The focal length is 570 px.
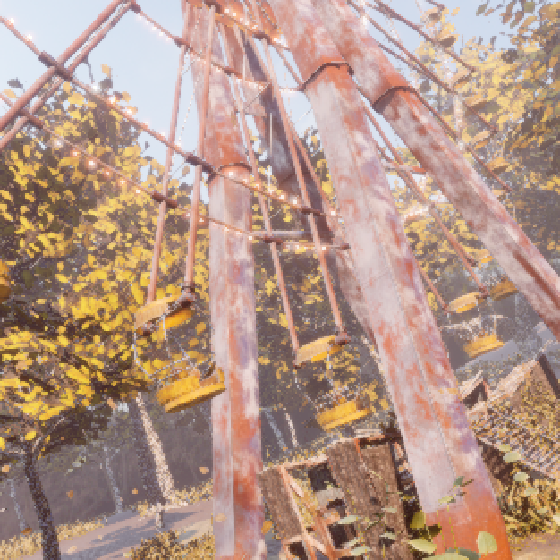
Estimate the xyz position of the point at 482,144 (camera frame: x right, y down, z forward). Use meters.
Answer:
(13.44, -8.96, 38.57)

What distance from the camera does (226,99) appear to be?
79.8 ft

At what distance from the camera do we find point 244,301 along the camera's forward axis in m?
20.7

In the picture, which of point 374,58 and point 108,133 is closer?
point 374,58

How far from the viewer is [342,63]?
768 inches

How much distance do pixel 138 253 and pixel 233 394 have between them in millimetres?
7164

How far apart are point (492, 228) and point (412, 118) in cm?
524

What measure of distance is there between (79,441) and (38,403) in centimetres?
509

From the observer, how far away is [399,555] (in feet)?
44.3

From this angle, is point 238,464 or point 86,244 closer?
point 238,464

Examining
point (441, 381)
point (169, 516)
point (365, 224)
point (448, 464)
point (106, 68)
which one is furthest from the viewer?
point (106, 68)

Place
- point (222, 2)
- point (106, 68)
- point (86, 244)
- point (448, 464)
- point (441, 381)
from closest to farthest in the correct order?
point (448, 464) < point (441, 381) < point (222, 2) < point (86, 244) < point (106, 68)

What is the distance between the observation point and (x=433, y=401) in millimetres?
12901

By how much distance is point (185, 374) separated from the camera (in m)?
13.6

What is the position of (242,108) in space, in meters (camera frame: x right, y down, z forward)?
(-1.47, -6.68, 22.87)

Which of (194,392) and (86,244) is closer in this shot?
(194,392)

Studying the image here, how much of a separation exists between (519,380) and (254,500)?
1134 centimetres

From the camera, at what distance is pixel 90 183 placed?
172ft

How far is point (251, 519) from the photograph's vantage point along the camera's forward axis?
17.4 meters

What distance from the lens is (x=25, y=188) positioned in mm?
23020

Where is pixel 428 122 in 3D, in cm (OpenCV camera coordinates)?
(574, -604, 2247)

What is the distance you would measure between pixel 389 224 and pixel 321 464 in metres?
8.24

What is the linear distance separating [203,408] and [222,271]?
155 ft
